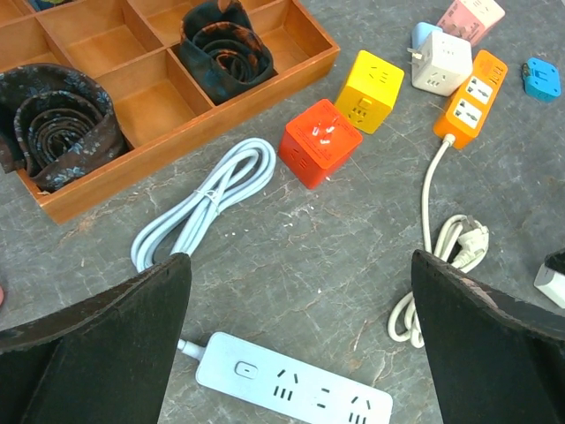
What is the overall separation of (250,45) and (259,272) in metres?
0.237

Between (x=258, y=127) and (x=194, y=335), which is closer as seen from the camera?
(x=194, y=335)

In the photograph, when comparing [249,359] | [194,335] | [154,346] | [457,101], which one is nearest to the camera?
[154,346]

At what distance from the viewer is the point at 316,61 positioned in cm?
42.5

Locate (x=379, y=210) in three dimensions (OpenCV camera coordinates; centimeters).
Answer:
(11.1, -0.1, 43.2)

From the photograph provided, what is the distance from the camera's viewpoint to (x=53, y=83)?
33.0 centimetres

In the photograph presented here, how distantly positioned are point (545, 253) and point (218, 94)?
44.1cm

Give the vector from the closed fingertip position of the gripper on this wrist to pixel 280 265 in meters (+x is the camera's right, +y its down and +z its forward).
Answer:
(-0.008, 0.035, 0.236)

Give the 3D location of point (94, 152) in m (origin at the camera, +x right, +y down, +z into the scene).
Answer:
(-0.159, -0.050, 0.331)

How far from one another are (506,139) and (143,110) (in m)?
0.474

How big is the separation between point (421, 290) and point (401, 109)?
1.342 feet

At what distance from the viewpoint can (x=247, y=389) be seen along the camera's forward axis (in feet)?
1.032

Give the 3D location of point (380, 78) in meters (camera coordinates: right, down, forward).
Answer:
(0.111, -0.150, 0.423)

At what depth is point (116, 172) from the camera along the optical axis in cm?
34.5

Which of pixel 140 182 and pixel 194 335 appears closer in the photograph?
pixel 194 335

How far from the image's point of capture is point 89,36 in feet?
1.377

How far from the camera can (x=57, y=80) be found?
330 millimetres

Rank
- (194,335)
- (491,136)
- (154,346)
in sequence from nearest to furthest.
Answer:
(154,346)
(194,335)
(491,136)

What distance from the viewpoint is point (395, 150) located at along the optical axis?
0.467 metres

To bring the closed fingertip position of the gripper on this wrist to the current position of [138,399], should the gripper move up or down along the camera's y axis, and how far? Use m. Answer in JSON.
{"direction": "down", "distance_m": 0.031}

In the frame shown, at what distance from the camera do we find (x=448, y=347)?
10.9 centimetres

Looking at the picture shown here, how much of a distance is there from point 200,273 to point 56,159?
0.159 m

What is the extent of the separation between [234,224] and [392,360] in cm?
20.9

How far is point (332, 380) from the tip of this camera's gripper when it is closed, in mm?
225

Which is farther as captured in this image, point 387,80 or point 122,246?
point 387,80

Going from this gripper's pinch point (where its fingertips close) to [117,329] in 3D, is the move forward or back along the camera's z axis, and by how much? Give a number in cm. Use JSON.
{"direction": "back", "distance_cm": 5.6}

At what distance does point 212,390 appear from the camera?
33.3 cm
